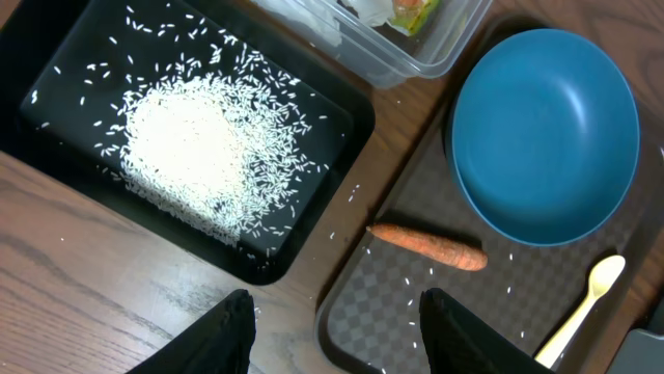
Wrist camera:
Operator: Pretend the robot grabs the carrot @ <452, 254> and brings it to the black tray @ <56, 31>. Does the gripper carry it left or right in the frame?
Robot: left
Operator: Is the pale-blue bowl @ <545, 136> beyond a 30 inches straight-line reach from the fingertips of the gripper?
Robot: no
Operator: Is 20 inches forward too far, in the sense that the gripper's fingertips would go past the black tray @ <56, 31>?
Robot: yes
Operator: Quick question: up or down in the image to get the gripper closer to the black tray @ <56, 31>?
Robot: up
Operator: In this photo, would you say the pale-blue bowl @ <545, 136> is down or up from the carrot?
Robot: up
